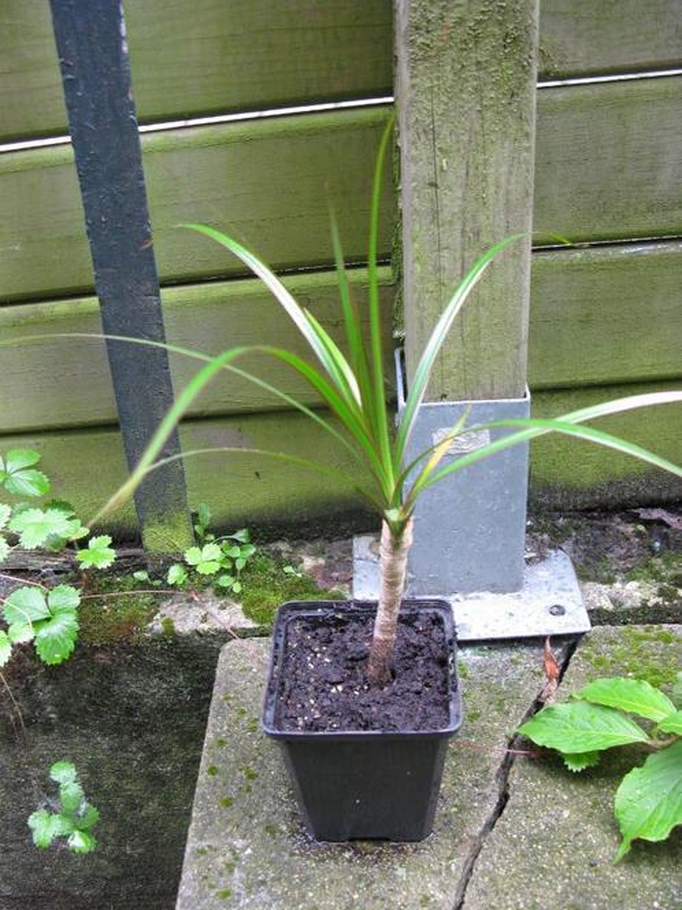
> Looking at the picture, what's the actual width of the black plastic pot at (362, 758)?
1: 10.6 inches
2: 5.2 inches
2
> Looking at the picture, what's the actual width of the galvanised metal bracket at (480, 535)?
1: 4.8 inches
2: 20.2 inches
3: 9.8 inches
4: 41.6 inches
1
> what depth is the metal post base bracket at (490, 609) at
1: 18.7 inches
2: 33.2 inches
2
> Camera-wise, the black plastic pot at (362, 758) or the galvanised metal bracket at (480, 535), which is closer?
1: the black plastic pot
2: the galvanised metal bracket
1
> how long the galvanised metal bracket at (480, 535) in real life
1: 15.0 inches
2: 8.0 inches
2
